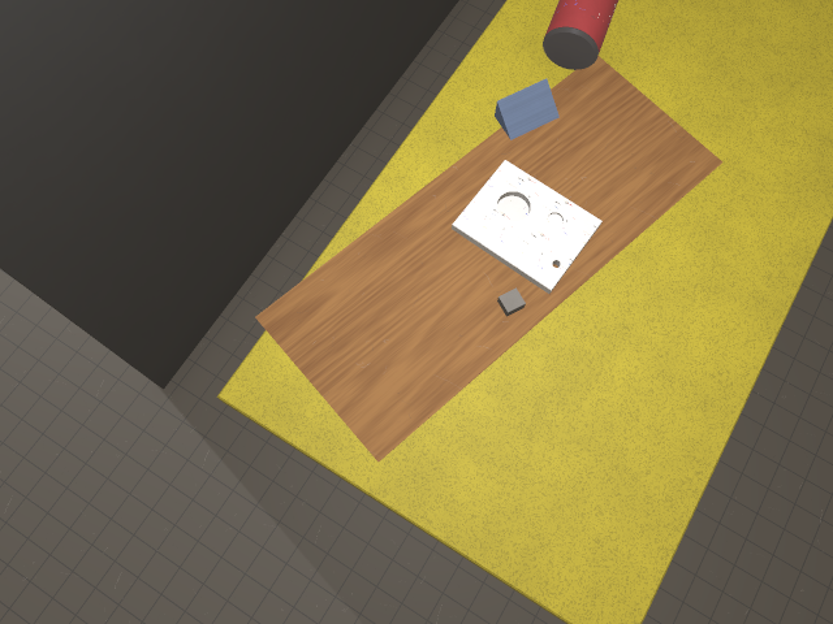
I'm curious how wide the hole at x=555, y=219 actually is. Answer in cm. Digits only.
1.9
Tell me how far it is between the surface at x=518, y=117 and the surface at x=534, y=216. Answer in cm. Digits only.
14.3
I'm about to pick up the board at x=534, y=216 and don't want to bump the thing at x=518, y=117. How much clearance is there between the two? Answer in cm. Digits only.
3.8
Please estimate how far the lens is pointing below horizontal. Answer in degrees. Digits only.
70
